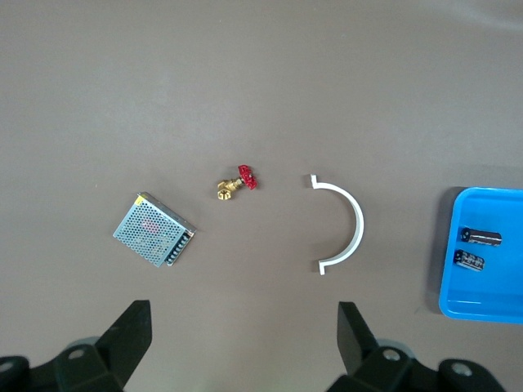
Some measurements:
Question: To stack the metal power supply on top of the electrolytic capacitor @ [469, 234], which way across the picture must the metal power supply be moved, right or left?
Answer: Right

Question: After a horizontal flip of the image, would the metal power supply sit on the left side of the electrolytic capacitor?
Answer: No

